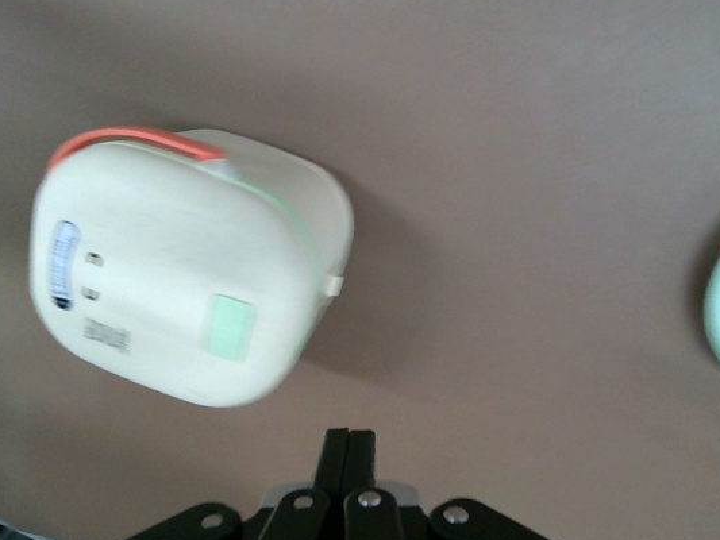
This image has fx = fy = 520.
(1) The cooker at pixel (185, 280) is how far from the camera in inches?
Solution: 12.8
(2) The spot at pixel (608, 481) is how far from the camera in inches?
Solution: 20.5
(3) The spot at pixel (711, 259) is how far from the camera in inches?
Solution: 16.8
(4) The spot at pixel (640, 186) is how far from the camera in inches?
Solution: 16.5
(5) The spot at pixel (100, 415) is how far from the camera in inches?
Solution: 25.3
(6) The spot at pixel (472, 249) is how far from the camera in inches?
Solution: 18.5
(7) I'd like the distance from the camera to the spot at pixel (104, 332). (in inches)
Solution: 13.9
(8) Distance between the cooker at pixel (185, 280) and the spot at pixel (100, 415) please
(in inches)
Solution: 16.3
